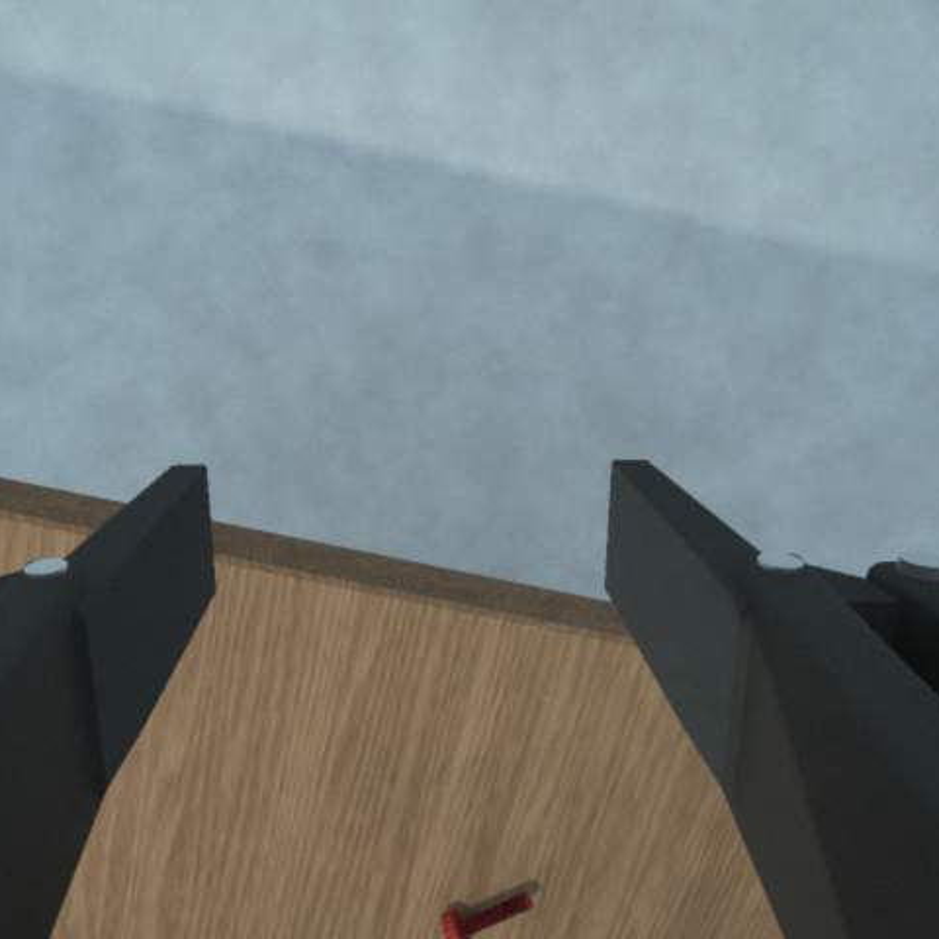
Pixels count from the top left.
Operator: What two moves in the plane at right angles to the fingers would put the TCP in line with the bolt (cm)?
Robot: Roughly 2.8 cm right and 18.4 cm down.
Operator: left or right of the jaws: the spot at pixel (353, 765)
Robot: The spot at pixel (353, 765)? left.
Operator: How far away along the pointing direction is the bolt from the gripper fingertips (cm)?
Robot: Approx. 10.5 cm.
